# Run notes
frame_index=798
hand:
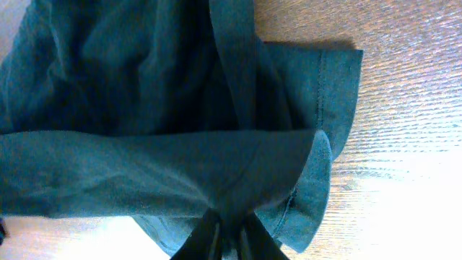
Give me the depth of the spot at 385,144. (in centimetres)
Looks like 15.3 cm.
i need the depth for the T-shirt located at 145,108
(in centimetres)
Around 21.9 cm.
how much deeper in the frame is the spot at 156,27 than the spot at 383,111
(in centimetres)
I'd say 4.6 cm.
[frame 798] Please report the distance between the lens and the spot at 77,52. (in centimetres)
Maybe 23.7 cm.
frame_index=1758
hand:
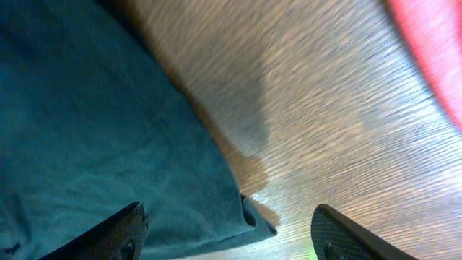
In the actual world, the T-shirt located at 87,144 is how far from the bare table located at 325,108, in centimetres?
Just about 16.5 cm.
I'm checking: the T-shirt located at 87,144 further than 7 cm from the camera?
yes
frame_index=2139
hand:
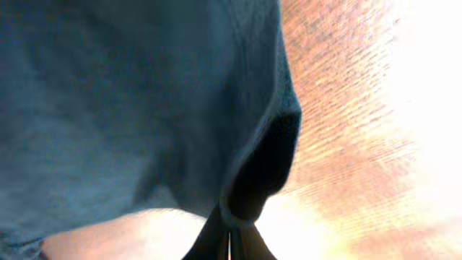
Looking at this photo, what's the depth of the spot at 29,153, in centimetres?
Estimated at 21.4 cm.
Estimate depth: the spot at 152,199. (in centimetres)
Close to 19.1 cm.
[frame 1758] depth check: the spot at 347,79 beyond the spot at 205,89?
no
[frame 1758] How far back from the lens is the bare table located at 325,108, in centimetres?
Looks like 10.8 cm.
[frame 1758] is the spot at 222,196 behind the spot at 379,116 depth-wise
yes
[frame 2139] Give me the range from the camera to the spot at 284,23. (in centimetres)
Somewhere near 9.4 cm.
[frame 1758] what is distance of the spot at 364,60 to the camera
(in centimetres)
The depth is 9.3 cm.
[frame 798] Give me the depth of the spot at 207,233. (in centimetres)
Looks like 6.7 cm.
